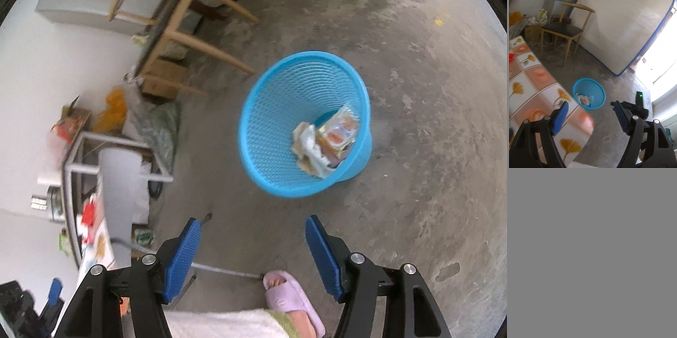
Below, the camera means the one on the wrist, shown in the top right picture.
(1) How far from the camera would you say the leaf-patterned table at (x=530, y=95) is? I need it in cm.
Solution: 15.0 cm or so.
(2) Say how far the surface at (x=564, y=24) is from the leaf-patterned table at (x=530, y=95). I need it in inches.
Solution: About 38.1 in.
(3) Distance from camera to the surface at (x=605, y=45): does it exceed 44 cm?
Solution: yes
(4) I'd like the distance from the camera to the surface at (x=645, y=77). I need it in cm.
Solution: The surface at (x=645, y=77) sits about 184.3 cm away.
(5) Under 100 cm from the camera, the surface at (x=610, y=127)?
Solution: yes
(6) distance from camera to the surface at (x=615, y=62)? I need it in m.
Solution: 1.115 m, roughly.
